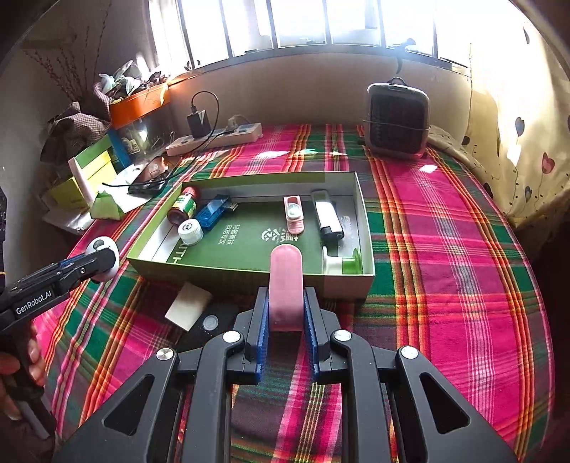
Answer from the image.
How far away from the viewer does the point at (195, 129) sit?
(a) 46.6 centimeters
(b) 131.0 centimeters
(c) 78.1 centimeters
a
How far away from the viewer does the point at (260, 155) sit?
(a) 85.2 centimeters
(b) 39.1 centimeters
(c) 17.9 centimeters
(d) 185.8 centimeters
b
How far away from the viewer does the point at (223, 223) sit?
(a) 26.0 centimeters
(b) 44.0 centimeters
a
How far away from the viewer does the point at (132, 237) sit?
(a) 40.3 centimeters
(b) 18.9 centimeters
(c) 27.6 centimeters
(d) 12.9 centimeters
c
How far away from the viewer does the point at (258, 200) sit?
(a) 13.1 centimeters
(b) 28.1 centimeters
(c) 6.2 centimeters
b
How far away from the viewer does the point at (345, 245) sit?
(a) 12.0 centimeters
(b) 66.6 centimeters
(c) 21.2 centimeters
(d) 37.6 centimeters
c
